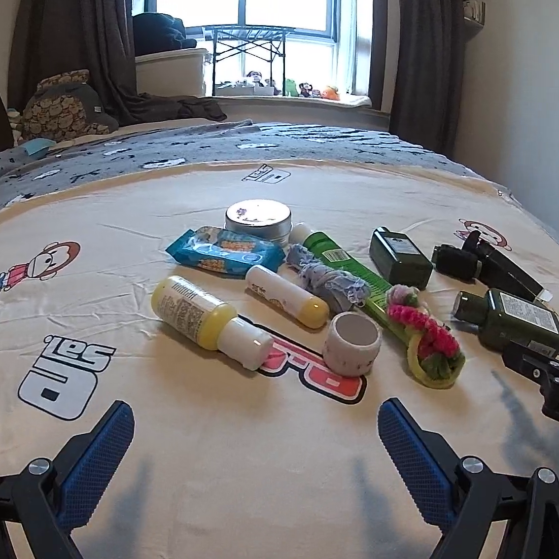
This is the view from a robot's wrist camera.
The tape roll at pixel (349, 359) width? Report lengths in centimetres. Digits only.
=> 3.1
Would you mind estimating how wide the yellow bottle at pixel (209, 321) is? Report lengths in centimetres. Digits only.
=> 3.0
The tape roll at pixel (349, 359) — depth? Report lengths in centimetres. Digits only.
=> 16.7
